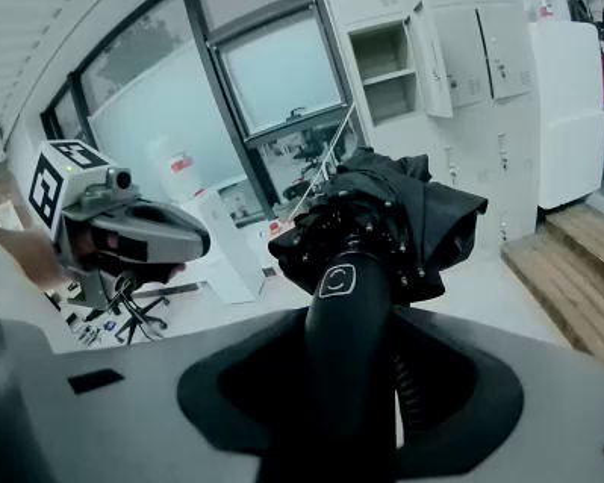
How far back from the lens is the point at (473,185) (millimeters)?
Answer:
Looks like 898 mm.
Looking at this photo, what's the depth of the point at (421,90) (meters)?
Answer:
Estimated at 0.725 m.
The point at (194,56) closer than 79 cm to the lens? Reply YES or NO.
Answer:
NO
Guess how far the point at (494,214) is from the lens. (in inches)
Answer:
Its depth is about 37.5 in.
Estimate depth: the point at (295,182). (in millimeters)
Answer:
Approximately 1956 mm.
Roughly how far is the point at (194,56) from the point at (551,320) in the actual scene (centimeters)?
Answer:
It comes to 286.5 cm.
